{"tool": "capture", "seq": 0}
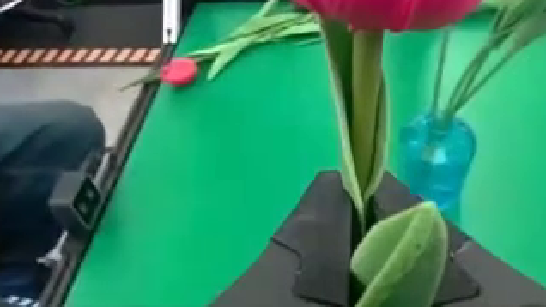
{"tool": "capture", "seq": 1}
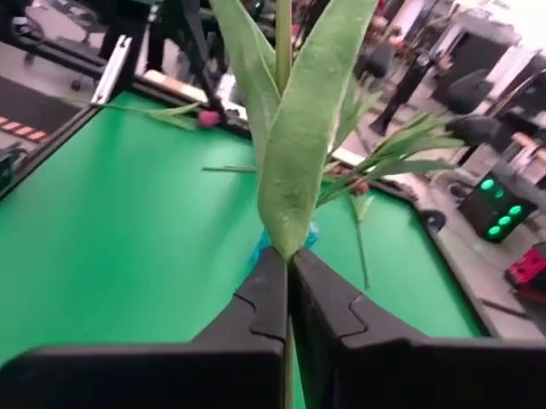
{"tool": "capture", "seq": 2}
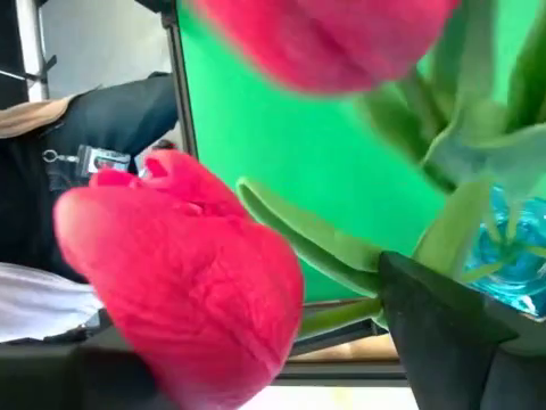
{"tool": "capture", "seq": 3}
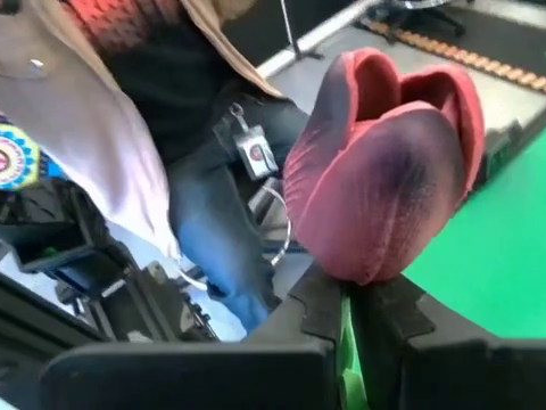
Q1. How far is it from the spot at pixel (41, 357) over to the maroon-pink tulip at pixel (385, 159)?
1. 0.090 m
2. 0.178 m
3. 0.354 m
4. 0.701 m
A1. 2. 0.178 m

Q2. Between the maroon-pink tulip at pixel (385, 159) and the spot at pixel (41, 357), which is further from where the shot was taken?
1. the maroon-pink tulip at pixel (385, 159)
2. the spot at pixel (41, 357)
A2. 2. the spot at pixel (41, 357)

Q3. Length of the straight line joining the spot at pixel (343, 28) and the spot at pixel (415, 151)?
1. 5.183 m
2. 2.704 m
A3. 2. 2.704 m

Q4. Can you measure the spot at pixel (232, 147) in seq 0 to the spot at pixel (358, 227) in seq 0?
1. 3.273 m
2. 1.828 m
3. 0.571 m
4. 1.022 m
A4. 3. 0.571 m

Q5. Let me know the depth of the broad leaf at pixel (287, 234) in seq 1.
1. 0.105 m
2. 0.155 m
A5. 1. 0.105 m

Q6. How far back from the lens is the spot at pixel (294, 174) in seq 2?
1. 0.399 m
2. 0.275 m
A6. 1. 0.399 m

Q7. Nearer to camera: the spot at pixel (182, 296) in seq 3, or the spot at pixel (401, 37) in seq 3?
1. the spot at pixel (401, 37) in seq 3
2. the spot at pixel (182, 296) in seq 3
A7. 2. the spot at pixel (182, 296) in seq 3

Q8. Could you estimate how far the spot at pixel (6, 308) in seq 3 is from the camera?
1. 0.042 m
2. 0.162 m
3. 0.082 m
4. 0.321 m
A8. 2. 0.162 m

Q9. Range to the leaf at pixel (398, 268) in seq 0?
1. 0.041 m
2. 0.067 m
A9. 2. 0.067 m

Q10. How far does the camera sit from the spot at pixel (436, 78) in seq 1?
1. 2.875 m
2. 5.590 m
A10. 2. 5.590 m

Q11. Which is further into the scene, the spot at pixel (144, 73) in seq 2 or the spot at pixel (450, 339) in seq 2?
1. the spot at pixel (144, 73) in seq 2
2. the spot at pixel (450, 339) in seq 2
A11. 1. the spot at pixel (144, 73) in seq 2

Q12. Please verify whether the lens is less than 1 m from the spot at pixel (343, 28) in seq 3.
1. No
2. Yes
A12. 1. No

